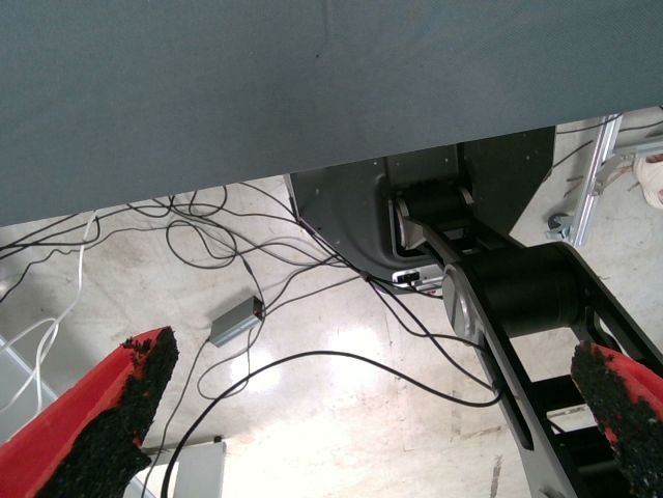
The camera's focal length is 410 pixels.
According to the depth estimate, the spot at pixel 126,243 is 50 in from the camera.
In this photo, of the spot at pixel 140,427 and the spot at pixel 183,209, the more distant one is the spot at pixel 183,209.
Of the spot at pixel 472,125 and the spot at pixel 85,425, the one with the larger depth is the spot at pixel 472,125.
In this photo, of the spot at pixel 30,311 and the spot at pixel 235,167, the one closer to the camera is the spot at pixel 235,167.
